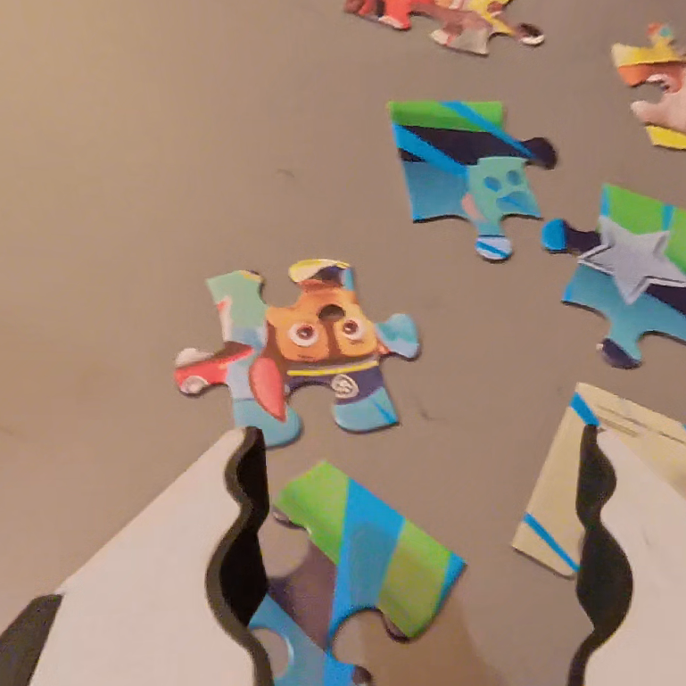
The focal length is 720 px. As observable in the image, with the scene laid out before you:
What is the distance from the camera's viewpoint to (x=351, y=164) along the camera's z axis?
0.262 metres

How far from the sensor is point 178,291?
8.86 inches

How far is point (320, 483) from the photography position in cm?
18.6

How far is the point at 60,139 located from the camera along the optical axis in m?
0.262

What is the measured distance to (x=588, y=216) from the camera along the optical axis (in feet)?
0.822

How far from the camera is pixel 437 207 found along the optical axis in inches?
9.86

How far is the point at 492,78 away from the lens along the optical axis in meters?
0.294

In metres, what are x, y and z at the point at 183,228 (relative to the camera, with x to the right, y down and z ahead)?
(-0.046, -0.031, 0.241)

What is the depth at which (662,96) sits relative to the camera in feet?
0.960

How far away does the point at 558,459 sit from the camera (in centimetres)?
19.0

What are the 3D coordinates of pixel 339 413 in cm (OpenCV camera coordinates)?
(0.1, 2.1, 19.9)
